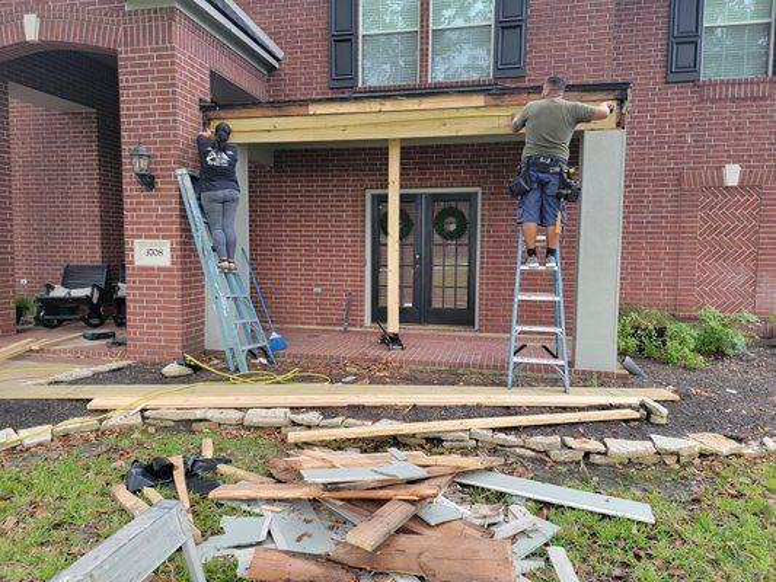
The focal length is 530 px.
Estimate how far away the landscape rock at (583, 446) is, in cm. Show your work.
Edge pixels: (561, 439), (606, 449)
Real size ≈ 35.1 cm
Apparent size = sqrt((606 - 561)^2 + (449 - 439)^2) = 46 px
Depth = focal length * real size / apparent size = 530 * 35.1 / 46 = 404.4 cm
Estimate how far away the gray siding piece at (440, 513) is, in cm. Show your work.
Edge pixels: (418, 517), (459, 506)
Real size ≈ 23.4 cm
Apparent size = sqrt((459 - 418)^2 + (517 - 506)^2) = 42 px
Depth = focal length * real size / apparent size = 530 * 23.4 / 42 = 295.3 cm
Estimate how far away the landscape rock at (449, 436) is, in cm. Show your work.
Edge pixels: (424, 436), (469, 435)
Real size ≈ 36.0 cm
Apparent size = sqrt((469 - 424)^2 + (436 - 435)^2) = 45 px
Depth = focal length * real size / apparent size = 530 * 36.0 / 45 = 424.0 cm
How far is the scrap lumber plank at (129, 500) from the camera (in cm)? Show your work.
Edge pixels: (111, 486), (142, 512)
Real size ≈ 25.3 cm
Apparent size = sqrt((142 - 111)^2 + (512 - 486)^2) = 40 px
Depth = focal length * real size / apparent size = 530 * 25.3 / 40 = 335.2 cm
